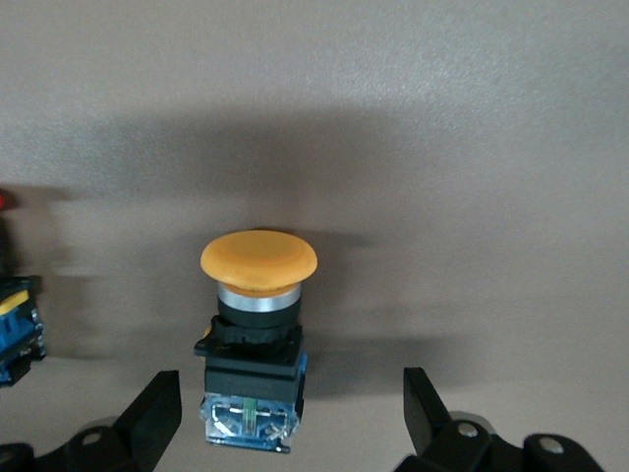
What's the spacing between the jaw tips and the button at (257, 335) in millimeters? Digits only.
44

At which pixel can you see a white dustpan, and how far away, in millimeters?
white dustpan not found

